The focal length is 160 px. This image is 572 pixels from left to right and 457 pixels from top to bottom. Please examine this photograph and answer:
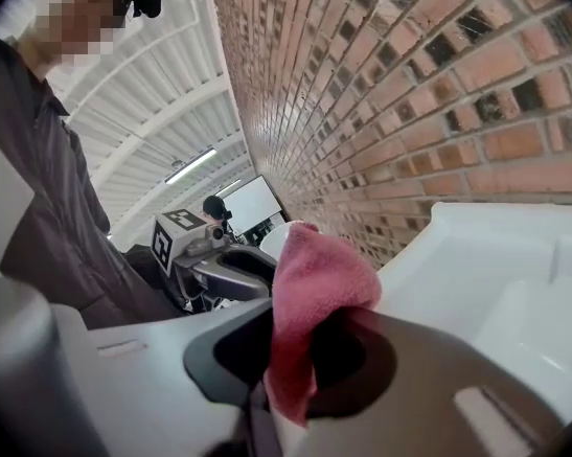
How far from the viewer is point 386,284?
0.266 metres

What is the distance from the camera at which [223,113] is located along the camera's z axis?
2535 millimetres

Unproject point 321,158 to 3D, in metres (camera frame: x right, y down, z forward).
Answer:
(0.178, -0.352, 0.742)

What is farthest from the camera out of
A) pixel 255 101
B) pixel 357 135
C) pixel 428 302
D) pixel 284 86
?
pixel 255 101

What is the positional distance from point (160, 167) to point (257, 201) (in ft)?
7.723

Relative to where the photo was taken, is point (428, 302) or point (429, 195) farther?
point (429, 195)

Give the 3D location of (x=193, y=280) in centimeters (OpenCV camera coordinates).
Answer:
(-11.7, 6.7, 18.2)

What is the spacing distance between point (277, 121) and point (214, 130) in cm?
279.3

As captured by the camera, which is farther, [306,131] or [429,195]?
[306,131]

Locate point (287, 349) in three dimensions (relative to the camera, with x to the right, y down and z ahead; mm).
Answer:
(0, 71, 81)

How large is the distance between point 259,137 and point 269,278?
1950 millimetres

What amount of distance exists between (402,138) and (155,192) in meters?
4.780

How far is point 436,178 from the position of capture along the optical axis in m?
0.271

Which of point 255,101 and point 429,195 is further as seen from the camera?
point 255,101

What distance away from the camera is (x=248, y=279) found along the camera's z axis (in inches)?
6.47

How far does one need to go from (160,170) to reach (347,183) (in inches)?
158.84

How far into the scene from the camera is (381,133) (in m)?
0.347

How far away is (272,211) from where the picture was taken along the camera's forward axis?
3.536m

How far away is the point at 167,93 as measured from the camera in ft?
4.658

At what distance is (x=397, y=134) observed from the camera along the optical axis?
30.3 cm

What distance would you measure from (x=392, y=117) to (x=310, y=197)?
103.7 centimetres

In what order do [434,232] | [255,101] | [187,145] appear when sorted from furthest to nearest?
[187,145]
[255,101]
[434,232]

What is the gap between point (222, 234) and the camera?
9.15 inches
